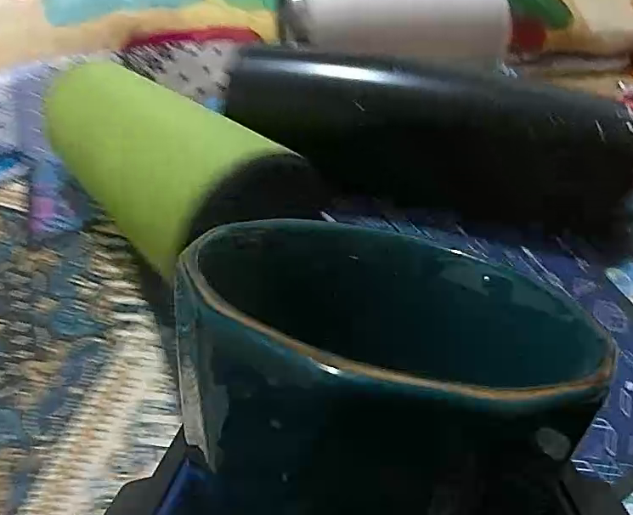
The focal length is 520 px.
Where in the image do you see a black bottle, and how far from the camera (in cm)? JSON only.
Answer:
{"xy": [435, 138], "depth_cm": 21.1}

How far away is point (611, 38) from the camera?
0.753 metres

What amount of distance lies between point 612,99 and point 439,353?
0.551 feet

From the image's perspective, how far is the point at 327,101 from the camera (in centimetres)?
21.7

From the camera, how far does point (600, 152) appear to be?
195 mm

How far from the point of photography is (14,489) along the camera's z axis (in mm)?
149

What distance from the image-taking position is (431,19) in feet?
0.911

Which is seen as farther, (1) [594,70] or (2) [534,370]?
(1) [594,70]

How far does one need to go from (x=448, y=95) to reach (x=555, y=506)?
17.3cm

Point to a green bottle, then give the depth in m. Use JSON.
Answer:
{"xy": [155, 163], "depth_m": 0.177}

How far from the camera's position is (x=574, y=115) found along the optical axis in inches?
7.77

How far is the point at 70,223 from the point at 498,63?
27.9 cm

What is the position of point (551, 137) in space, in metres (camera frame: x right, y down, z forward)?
(0.097, -0.052, 0.199)

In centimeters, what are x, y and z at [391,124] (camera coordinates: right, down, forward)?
(3.1, -5.6, 21.3)

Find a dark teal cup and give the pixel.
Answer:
(367,376)

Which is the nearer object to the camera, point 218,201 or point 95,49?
point 218,201

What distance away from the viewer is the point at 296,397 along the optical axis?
2.37 inches

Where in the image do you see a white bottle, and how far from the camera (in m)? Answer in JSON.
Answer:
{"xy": [401, 10], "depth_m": 0.273}

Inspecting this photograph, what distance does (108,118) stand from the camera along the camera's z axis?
0.681ft

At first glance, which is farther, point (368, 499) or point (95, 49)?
point (95, 49)

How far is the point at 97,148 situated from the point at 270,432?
0.178m
